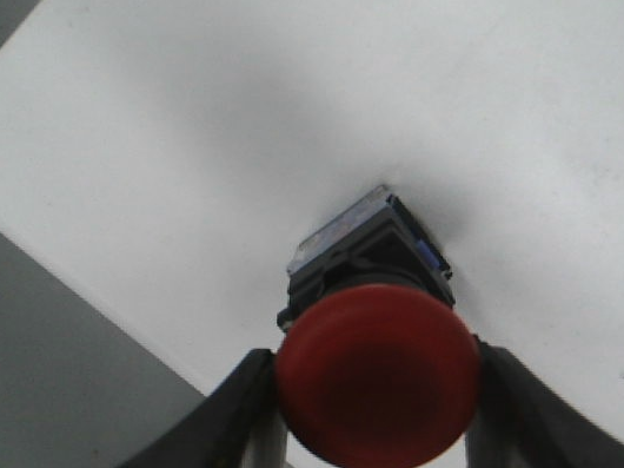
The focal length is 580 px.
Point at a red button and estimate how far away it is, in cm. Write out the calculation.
Location: (377, 366)
Endpoints: (277, 378), (478, 378)
Apparent size = 478 - 277 = 201 px
Real size ≈ 3.8 cm
Distance from the camera = focal length * real size / apparent size = 580 * 3.8 / 201 = 11.0 cm
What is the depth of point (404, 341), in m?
0.10
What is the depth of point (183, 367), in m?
0.19
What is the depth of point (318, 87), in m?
0.16
